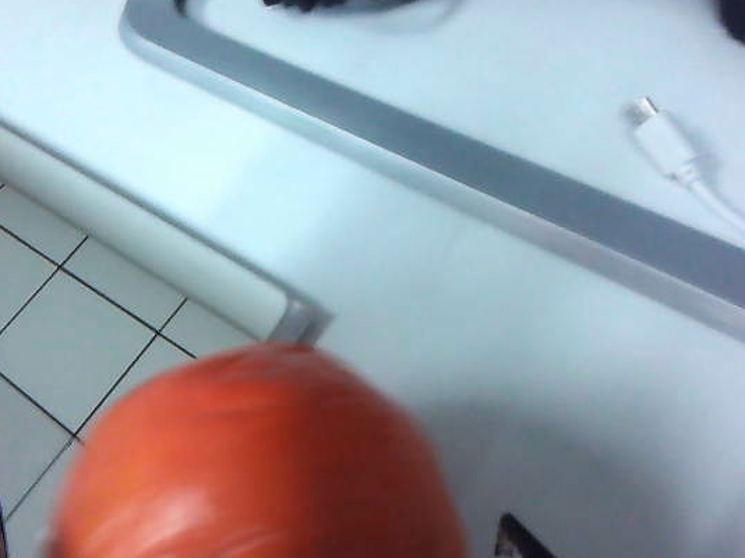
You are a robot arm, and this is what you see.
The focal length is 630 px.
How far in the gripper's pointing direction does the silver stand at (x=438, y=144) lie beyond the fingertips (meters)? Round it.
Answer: Roughly 0.13 meters ahead of the tips.
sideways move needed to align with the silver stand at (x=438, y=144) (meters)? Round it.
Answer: 0.05 meters right, more or less.
